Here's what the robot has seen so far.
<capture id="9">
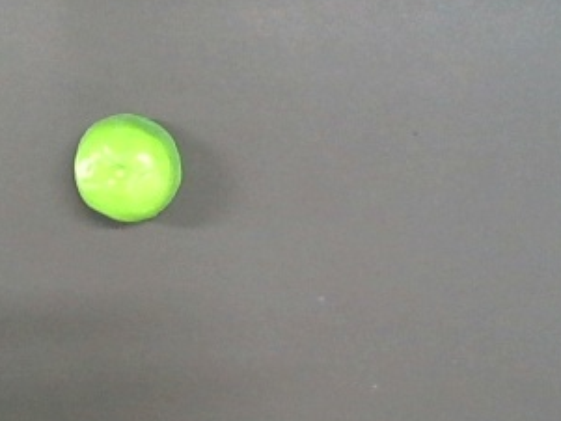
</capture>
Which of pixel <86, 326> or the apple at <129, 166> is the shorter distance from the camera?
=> the apple at <129, 166>
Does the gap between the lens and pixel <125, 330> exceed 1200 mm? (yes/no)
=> no
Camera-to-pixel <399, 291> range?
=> approximately 582 mm
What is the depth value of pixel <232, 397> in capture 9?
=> approximately 585 mm
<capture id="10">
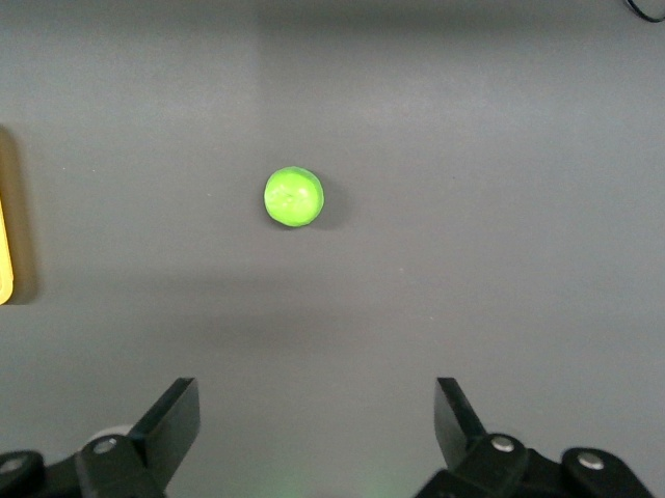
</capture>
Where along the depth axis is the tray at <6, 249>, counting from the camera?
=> approximately 569 mm
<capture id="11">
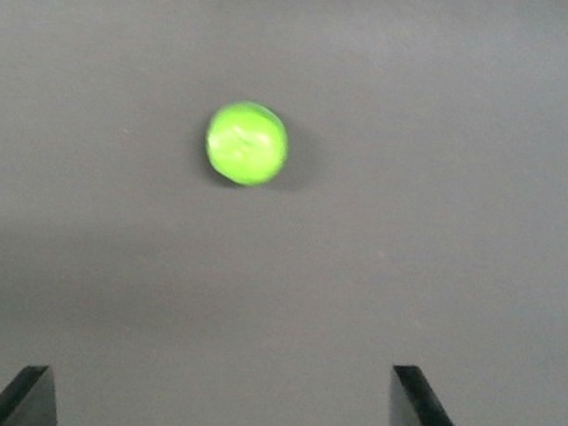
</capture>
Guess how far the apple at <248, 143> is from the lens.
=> approximately 511 mm
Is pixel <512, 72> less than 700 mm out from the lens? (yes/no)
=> yes
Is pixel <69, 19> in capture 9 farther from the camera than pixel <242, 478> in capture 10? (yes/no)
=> no
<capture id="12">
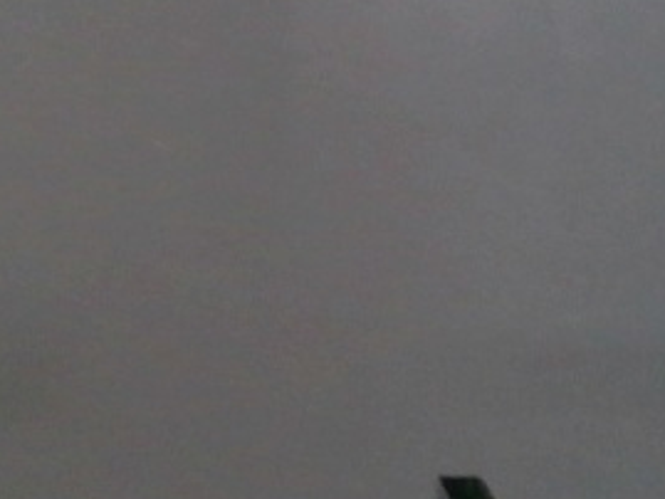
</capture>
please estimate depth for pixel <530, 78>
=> approximately 612 mm
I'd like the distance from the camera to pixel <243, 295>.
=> approximately 610 mm
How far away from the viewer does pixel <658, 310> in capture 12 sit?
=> approximately 673 mm
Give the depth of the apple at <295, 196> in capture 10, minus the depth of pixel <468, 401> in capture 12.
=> -165 mm
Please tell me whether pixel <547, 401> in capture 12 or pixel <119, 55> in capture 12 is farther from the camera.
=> pixel <547, 401> in capture 12
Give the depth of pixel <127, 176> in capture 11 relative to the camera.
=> approximately 576 mm
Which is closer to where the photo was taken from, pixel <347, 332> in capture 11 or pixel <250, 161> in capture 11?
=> pixel <250, 161> in capture 11
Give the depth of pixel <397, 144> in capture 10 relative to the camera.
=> approximately 539 mm
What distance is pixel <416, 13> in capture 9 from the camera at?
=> approximately 553 mm
